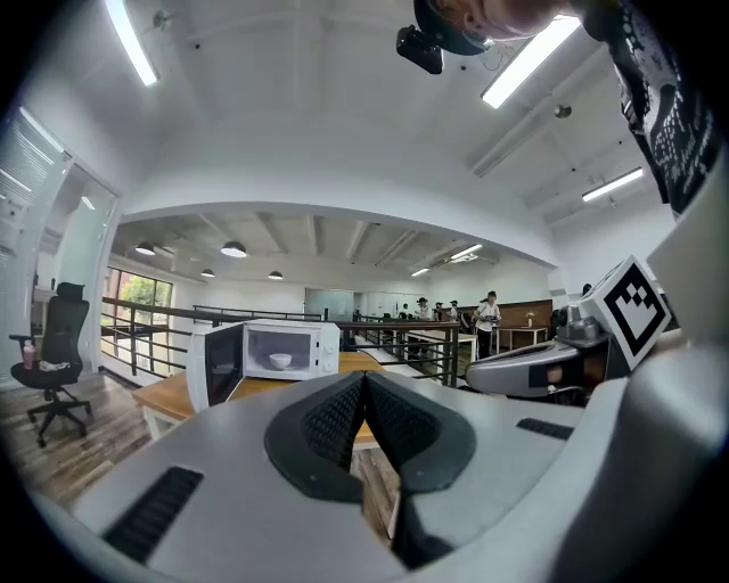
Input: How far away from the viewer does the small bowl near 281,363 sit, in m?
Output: 0.7 m.
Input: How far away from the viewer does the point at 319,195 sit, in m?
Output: 1.6 m.
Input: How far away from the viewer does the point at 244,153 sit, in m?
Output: 1.5 m.
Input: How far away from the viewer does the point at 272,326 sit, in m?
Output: 0.7 m.
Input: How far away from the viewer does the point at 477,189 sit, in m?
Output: 2.2 m.
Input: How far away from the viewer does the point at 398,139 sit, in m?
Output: 2.0 m.
